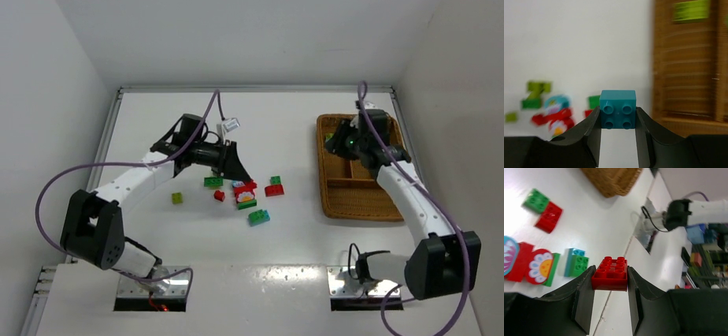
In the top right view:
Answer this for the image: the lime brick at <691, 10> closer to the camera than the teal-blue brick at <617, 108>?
no
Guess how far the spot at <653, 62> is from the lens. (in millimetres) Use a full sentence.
The spot at <653, 62> has a depth from the camera of 257 millimetres.
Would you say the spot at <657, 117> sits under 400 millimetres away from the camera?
yes
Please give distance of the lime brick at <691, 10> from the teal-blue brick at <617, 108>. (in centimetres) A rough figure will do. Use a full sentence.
As the crow flies, the lime brick at <691, 10> to the teal-blue brick at <617, 108> is 24 centimetres.
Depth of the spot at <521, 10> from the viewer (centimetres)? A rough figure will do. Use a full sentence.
Along the camera's viewing axis, the spot at <521, 10> is 48 centimetres out.
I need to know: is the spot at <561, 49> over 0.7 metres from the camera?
no
